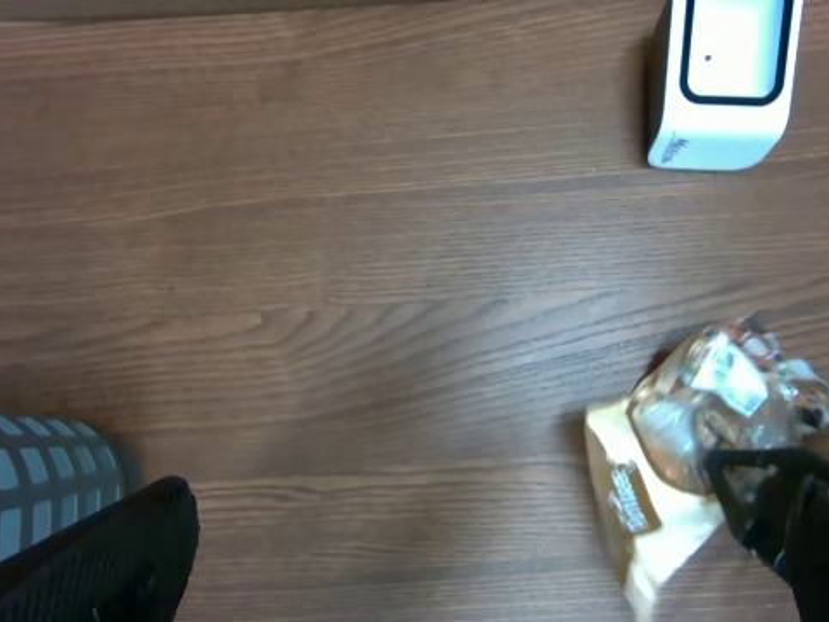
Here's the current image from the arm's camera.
1. How far ahead of your fingertips is the white label at [727, 361], counting only the way the gripper faces? Roughly is fine. Use a full sentence.
For the fingertips to be even with the white label at [727, 361], the arm must advance 9 inches.
2. Is the white label at [727, 361] further left than the gripper is? Return a boolean.
False
